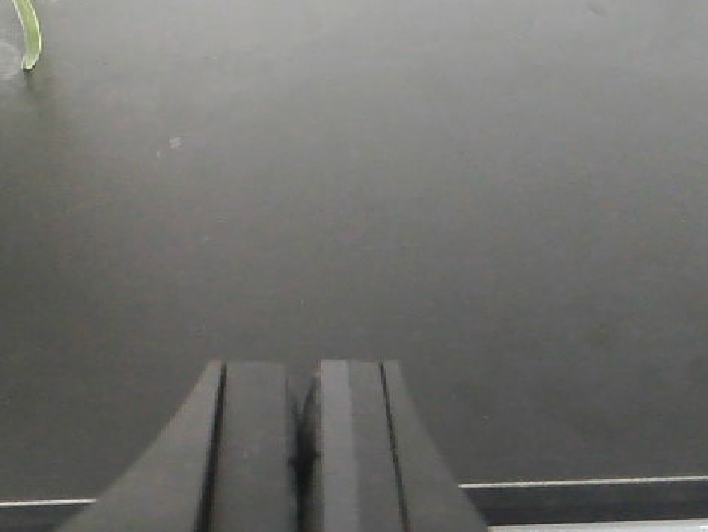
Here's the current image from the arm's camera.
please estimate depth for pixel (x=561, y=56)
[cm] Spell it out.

Fifty-two centimetres.

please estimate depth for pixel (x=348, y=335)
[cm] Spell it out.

Thirty-one centimetres.

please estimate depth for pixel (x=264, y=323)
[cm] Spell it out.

Thirty-two centimetres.

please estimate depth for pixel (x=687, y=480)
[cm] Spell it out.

Twenty-seven centimetres.

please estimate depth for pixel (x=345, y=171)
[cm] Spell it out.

Forty-two centimetres.

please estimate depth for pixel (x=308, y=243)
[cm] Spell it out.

Thirty-seven centimetres.

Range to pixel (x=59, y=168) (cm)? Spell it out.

Forty-three centimetres.

